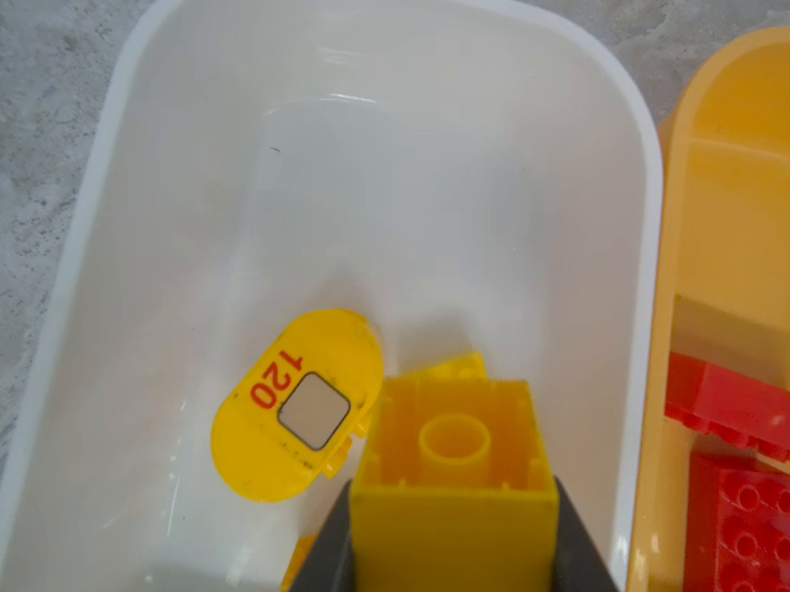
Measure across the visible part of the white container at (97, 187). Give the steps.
Actual size ≈ 16.3 cm
Opposite edges: (53, 287), (648, 346)
Apparent size = √((648 − 53)² + (346 − 287)²) = 598 px
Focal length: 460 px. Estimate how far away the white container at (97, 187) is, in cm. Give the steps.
Depth = focal length × actual size / apparent size = 460 × 16.3 / 598 = 12.5 cm
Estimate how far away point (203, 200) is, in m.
0.177
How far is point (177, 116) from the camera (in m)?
0.150
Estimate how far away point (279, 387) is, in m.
0.154
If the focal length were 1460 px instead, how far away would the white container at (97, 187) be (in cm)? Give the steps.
Depth = focal length × actual size / apparent size = 1460 × 16.3 / 598 = 39.8 cm
